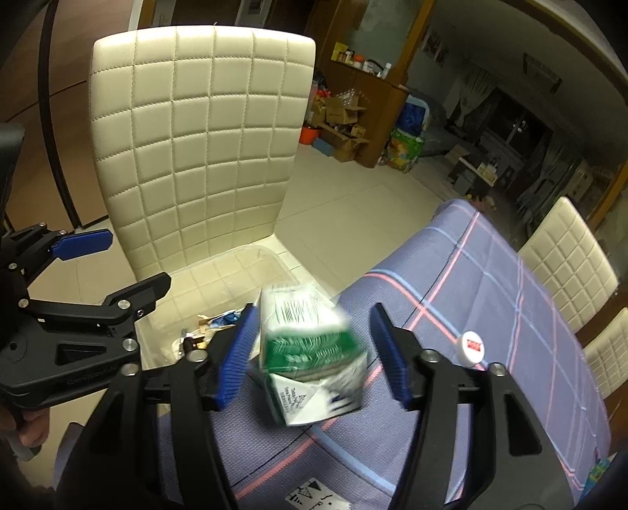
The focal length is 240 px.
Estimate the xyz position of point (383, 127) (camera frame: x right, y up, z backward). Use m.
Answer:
(0.627, 1.114, -1.905)

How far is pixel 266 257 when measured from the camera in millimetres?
424

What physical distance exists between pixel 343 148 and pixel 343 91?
0.604 meters

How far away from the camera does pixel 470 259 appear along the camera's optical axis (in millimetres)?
321

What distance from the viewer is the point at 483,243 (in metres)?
0.376

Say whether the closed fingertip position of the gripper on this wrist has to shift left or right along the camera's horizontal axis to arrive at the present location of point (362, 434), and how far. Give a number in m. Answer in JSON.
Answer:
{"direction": "right", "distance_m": 0.034}

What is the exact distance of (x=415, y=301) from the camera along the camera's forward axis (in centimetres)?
23.4

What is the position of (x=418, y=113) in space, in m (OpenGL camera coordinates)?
(1.118, 1.461, -2.096)

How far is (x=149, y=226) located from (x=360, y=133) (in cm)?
205.5

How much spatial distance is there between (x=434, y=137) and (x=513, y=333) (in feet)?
11.794

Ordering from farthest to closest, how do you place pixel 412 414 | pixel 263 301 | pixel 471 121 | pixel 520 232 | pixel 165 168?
pixel 471 121 > pixel 520 232 > pixel 165 168 > pixel 412 414 > pixel 263 301

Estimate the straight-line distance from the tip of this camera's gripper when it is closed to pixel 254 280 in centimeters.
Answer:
44.3

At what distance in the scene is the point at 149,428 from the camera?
0.155 ft

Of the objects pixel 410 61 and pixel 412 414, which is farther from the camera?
pixel 410 61

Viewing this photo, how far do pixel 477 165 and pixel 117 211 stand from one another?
3568 millimetres

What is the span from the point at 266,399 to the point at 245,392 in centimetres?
1.5

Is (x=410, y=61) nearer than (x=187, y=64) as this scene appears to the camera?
No

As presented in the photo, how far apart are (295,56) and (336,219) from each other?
1.243 m

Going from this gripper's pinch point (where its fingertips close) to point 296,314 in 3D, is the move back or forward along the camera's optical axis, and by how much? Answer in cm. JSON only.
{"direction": "back", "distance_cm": 2.2}

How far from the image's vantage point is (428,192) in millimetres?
2342

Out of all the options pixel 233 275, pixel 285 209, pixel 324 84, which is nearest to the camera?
pixel 233 275

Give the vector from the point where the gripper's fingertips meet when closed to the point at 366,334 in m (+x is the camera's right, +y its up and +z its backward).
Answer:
(0.044, -0.034, -0.066)

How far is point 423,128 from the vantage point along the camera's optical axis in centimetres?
228.2

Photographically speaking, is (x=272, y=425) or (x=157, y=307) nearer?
(x=272, y=425)

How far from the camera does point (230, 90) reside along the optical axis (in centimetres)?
30.5

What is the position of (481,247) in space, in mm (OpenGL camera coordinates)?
(304, 7, -362)

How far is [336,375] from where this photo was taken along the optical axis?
86 millimetres
